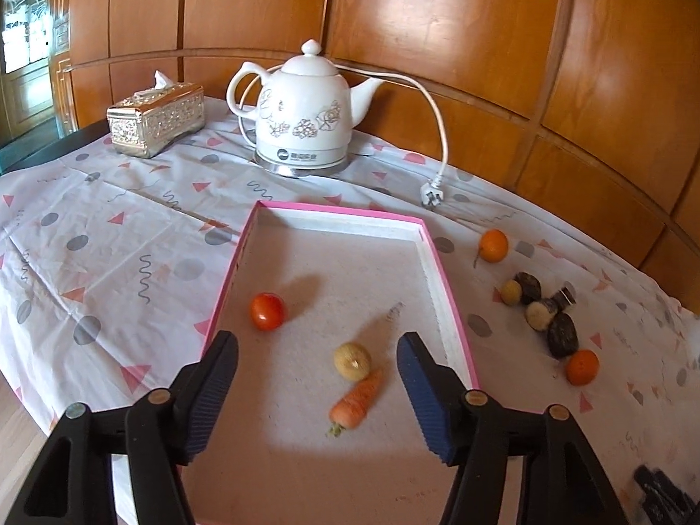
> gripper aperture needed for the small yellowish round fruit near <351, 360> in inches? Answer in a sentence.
From the image, the width of the small yellowish round fruit near <351, 360> is estimated at 1.0 inches.
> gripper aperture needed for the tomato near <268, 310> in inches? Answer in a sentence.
From the image, the width of the tomato near <268, 310> is estimated at 1.0 inches.
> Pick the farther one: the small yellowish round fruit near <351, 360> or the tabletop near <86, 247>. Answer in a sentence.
When the small yellowish round fruit near <351, 360> and the tabletop near <86, 247> are compared by camera distance, the farther is the tabletop.
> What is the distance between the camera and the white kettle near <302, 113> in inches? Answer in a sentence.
In this image, the depth of the white kettle near <302, 113> is roughly 14.8 inches.
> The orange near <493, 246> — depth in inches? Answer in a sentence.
The z-distance from the camera to the orange near <493, 246> is 12.6 inches.
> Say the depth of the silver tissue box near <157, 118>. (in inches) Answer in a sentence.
The silver tissue box near <157, 118> lies at roughly 17.1 inches from the camera.
